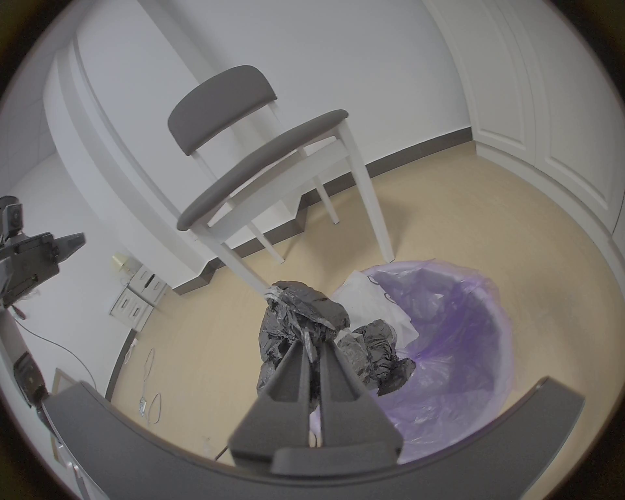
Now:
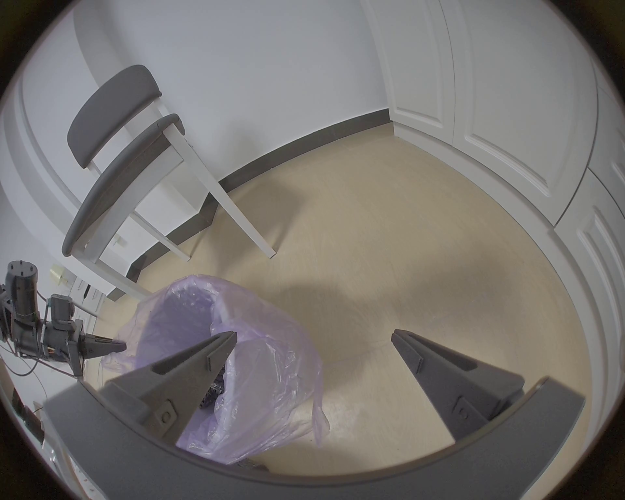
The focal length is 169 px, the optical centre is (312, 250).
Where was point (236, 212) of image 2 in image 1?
[378, 213]
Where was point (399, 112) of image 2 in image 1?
[483, 133]
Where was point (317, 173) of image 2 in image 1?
[414, 187]
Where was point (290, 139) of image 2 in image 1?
[380, 156]
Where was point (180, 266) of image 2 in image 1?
[271, 268]
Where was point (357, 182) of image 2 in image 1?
[458, 198]
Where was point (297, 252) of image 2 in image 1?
[418, 258]
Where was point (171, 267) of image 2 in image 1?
[258, 268]
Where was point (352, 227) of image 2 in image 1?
[466, 237]
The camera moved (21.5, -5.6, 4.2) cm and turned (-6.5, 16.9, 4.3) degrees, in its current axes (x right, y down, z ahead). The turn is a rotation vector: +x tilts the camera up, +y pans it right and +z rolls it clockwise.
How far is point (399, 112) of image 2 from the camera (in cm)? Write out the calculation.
Same point in image 1: (483, 133)
Lens distortion: too large to triangulate
Depth by eye ≈ 55.9 cm
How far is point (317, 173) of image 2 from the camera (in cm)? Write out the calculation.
Same point in image 1: (414, 187)
Lens distortion: too large to triangulate
Depth by eye ≈ 71.9 cm
